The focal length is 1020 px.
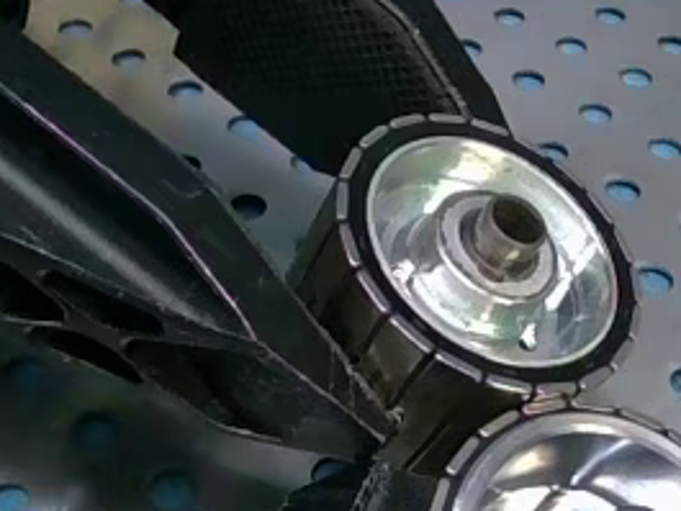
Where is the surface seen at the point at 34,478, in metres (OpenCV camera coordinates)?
(-0.040, 0.029, 0.133)

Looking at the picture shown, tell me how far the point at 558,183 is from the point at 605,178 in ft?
0.19

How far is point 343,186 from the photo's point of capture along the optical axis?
4.19 inches

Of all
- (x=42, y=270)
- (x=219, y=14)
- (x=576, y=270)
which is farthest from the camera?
(x=219, y=14)

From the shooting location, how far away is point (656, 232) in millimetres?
166

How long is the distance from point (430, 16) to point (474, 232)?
35 millimetres

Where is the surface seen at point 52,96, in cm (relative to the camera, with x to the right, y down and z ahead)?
(-2.5, -1.4, 9.4)

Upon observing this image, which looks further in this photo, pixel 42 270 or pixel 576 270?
pixel 576 270

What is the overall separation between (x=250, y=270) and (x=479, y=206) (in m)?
0.03

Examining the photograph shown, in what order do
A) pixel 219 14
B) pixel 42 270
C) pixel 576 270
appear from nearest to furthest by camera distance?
pixel 42 270 < pixel 576 270 < pixel 219 14

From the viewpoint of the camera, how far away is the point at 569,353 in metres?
0.11

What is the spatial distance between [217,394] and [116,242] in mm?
22

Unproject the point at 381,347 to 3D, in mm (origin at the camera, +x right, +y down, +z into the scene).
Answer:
(4, 10, 104)

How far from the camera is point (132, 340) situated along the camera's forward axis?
100 millimetres

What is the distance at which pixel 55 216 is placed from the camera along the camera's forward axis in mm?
92

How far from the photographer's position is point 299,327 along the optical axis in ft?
0.32

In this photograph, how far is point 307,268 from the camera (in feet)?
0.36

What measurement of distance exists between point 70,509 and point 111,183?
57 millimetres

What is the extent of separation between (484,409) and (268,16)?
0.06 metres

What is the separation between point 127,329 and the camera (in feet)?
0.32

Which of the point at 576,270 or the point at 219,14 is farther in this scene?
the point at 219,14

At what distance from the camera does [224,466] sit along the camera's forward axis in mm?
135
